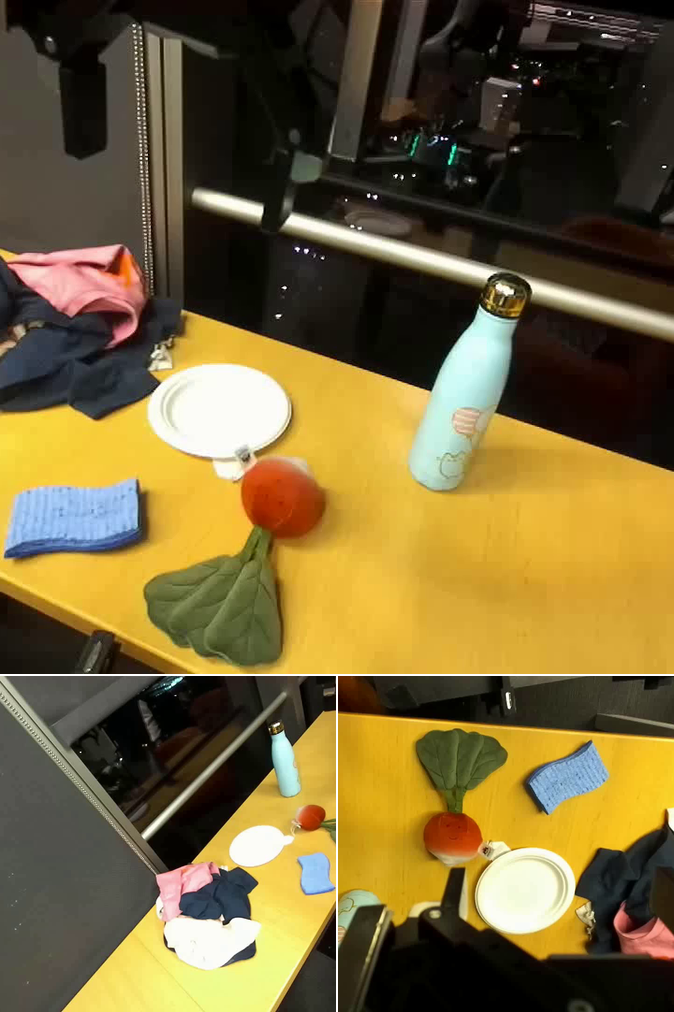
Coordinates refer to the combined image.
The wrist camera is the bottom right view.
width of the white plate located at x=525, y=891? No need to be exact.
I'd estimate 18cm.
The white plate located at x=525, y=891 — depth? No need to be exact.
Its depth is about 60cm.
